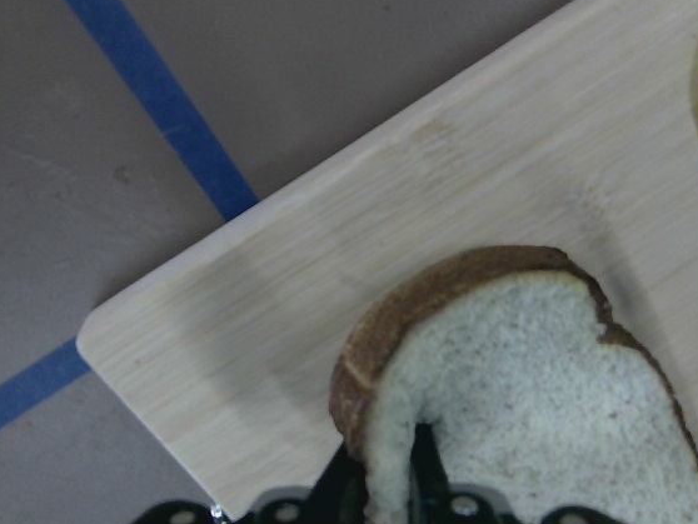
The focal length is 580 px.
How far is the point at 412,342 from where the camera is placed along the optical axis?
5.46 inches

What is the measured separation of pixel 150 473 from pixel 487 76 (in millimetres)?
139

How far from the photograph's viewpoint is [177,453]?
0.148m

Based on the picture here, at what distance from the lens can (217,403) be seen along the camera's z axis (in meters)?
0.145

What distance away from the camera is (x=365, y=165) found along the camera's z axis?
133mm

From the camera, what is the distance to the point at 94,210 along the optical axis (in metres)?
0.138

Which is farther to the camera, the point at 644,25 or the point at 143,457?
the point at 143,457

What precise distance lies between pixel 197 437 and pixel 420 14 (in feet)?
0.387

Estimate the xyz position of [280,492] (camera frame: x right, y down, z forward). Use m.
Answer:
(-0.018, 0.062, 0.157)

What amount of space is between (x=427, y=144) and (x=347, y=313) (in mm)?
45

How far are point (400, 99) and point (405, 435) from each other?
0.082m

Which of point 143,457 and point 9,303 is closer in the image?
point 9,303

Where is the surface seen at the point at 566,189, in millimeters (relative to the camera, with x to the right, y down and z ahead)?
(53, -18, 143)

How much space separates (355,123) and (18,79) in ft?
0.253

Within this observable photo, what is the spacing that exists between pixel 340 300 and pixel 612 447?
0.083 meters

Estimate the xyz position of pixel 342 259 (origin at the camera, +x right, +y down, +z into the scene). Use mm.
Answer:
(-2, -1, 139)

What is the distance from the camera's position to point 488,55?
14.1 cm

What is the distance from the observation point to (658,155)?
14.4 cm

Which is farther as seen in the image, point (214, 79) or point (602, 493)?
point (602, 493)

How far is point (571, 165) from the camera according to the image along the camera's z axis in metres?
0.141

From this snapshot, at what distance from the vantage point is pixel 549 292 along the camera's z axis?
0.467 ft
